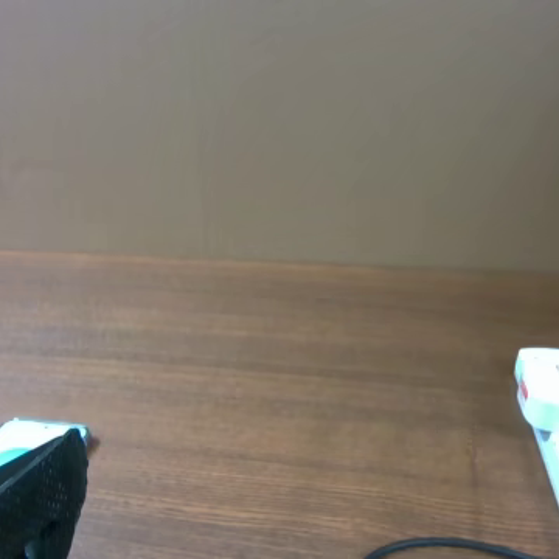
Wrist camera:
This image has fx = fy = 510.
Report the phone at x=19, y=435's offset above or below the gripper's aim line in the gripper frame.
Down 176 millimetres
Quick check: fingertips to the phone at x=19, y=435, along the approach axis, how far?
200 millimetres
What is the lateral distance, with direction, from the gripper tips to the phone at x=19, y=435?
Left 220 millimetres
